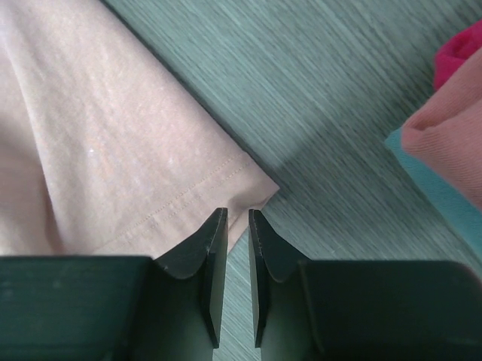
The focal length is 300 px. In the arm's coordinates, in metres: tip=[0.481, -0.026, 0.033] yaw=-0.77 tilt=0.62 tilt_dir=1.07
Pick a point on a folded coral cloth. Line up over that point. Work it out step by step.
Folded coral cloth: pixel (452, 143)
Spot straight below the gripper: (241, 206)
Offset right in the picture ≈ 0.067 m
Offset up in the picture ≈ 0.047 m
Picture right, in the arm's axes = (cos(yaw), sin(yaw)) = (cos(-0.77), sin(-0.77)) = (0.718, -0.696)
Picture up, in the arm's axes = (-sin(yaw), cos(yaw)) = (0.696, 0.718)
Move = offset right · picture right + offset up · picture up = 0.067 · (0.718, -0.696) + 0.047 · (0.696, 0.718) = (0.081, -0.013) m
Target = tip + move = (0.481, -0.026) + (0.081, -0.013) = (0.562, -0.039) m
Distance to move = √(0.081² + (-0.013)²) = 0.082 m
Lined up already (within 0.02 m)? 0.082 ≥ 0.02, so no
